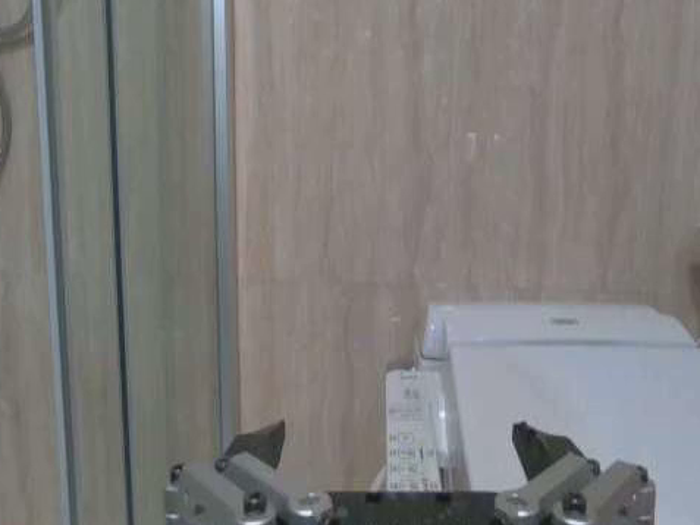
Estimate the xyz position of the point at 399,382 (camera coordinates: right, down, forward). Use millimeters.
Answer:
(74, 132, 695)

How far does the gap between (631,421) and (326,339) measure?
59.1 centimetres

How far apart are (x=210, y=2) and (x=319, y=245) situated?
39.3cm

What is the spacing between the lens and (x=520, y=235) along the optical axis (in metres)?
0.95

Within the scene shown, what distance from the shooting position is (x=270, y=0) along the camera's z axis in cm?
94.7

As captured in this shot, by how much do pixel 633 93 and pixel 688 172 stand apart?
167 millimetres

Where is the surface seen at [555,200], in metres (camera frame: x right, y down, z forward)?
(0.414, -0.094, 0.941)

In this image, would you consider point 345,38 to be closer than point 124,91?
No

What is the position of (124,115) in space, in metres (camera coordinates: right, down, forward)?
(-0.303, -0.148, 0.672)

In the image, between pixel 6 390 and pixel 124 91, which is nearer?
pixel 124 91

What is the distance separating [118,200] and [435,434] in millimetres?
473

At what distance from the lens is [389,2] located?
0.94m

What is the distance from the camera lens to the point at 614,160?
3.051 ft

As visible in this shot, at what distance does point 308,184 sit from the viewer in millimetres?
959

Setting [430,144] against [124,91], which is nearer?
[124,91]

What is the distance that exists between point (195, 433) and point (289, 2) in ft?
2.16

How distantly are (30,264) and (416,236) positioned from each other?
29.52 inches

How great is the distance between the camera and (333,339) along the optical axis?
969 mm

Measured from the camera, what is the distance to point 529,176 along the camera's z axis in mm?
942

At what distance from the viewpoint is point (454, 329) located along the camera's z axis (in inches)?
25.52

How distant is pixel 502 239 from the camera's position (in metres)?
0.95
